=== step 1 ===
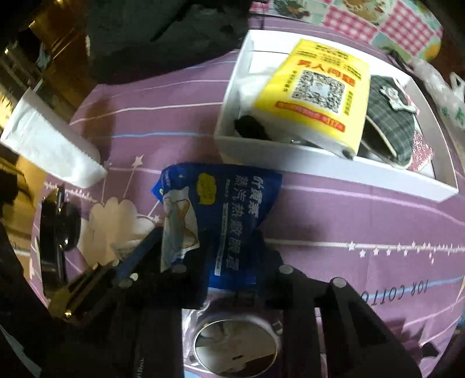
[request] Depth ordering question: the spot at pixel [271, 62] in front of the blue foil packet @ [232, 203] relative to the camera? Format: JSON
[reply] {"value": false}
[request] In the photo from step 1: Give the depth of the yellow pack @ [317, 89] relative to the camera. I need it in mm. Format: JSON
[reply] {"value_mm": 88}
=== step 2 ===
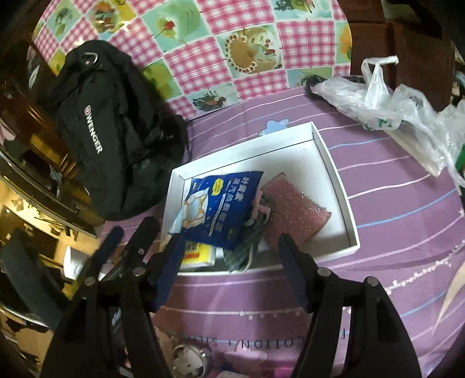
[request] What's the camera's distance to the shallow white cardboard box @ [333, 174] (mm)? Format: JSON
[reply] {"value_mm": 194}
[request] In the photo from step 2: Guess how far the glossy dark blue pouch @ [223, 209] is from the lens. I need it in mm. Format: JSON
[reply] {"value_mm": 200}
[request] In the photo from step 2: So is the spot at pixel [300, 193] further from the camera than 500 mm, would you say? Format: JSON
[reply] {"value": false}
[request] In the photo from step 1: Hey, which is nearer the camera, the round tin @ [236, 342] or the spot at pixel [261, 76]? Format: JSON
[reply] {"value": "round tin @ [236, 342]"}
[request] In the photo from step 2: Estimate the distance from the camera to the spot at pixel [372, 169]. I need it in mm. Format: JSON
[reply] {"value_mm": 195}
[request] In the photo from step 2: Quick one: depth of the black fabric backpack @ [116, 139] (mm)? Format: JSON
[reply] {"value_mm": 283}
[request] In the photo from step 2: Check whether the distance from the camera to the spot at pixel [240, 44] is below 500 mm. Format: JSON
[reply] {"value": true}
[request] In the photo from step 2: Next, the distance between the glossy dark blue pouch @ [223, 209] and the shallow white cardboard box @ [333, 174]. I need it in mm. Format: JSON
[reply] {"value_mm": 142}
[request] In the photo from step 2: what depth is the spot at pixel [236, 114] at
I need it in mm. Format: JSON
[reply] {"value_mm": 396}
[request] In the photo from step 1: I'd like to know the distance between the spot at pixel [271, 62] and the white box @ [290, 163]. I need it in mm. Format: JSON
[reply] {"value_mm": 157}
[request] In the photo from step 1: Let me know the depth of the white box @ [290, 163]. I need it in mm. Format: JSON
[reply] {"value_mm": 123}
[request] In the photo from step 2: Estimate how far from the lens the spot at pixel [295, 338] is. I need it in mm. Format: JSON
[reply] {"value_mm": 144}
